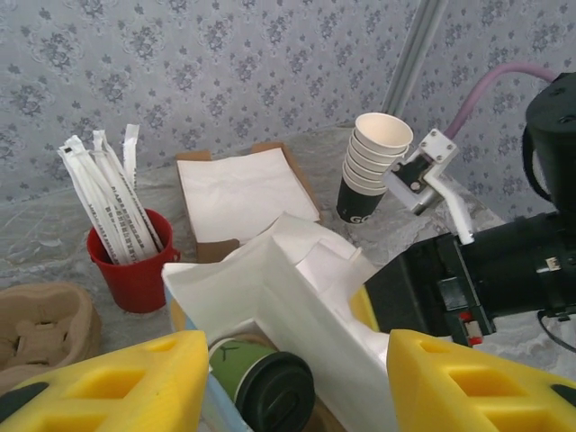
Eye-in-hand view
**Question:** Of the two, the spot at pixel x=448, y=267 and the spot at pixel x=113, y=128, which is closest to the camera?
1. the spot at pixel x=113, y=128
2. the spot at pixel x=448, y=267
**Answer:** 2

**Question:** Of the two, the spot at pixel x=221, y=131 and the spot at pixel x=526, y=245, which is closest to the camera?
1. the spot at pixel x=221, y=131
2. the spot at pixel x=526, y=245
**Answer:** 2

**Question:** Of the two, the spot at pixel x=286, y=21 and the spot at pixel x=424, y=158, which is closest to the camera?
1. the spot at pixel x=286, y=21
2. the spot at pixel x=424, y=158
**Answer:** 2

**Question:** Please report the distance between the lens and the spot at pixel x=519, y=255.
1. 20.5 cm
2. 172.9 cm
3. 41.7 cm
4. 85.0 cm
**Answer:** 1

